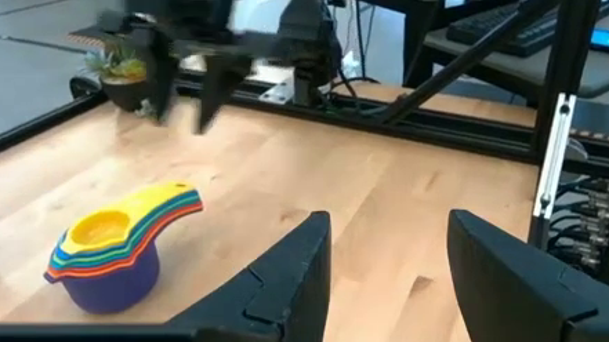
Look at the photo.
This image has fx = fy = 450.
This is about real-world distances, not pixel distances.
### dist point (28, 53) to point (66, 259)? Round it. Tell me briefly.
About 399 cm apart.

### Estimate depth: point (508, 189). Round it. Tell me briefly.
Around 54 cm.

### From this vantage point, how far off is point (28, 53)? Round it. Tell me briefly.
Roughly 371 cm.

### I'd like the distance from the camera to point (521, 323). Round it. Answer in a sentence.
I'd estimate 7 cm.

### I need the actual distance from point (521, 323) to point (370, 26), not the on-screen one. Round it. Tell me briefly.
Approximately 134 cm.

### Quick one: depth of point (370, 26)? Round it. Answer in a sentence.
It's 131 cm away.

